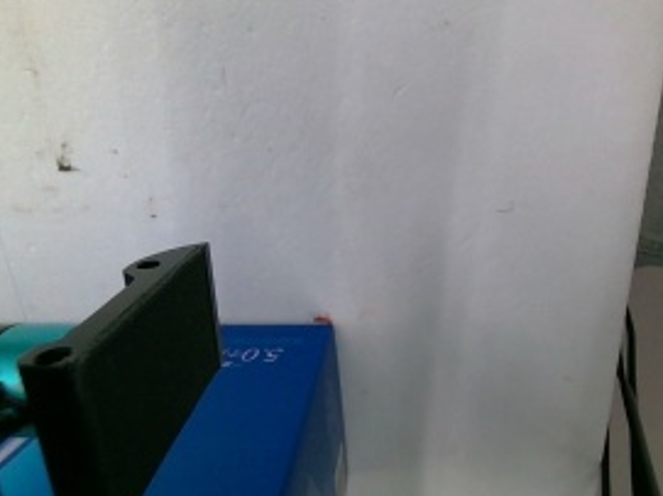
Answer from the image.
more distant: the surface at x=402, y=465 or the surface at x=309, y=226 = The surface at x=402, y=465.
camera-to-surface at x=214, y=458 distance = 0.184 m.
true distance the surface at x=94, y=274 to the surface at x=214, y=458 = 0.131 m.
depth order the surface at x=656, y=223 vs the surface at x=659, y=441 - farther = The surface at x=659, y=441.
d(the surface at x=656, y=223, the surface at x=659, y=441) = 0.961 m.
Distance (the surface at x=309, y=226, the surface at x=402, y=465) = 0.147 m.
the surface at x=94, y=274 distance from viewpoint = 0.275 m.
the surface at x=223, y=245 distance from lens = 0.259 m.
